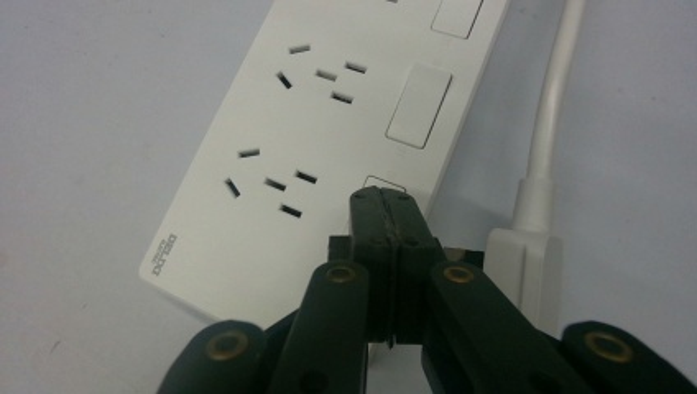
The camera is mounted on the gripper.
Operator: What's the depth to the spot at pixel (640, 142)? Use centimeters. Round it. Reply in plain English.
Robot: Close to 13cm.
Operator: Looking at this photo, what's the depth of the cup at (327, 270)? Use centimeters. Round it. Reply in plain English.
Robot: I can't find the cup in this picture.
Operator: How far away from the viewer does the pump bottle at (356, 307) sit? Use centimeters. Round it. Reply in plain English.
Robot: The camera can't see the pump bottle from here.
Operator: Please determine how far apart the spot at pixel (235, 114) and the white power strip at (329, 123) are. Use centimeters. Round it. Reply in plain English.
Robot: Estimated: 4cm.
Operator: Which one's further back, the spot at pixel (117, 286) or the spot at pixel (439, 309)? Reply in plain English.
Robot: The spot at pixel (117, 286) is further.
